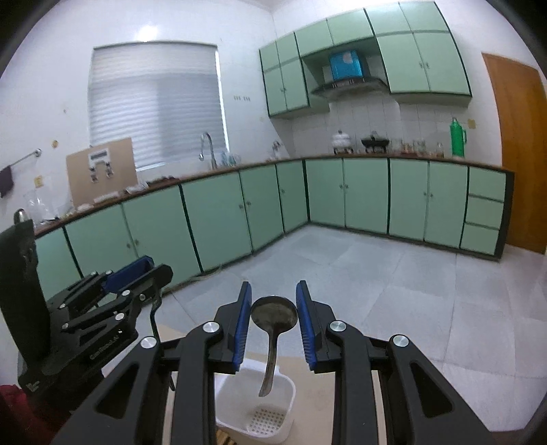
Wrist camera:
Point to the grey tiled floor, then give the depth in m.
(410, 291), 1.07 metres
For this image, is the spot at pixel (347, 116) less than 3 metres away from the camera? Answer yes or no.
Yes.
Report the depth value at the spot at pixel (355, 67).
1.54 metres.
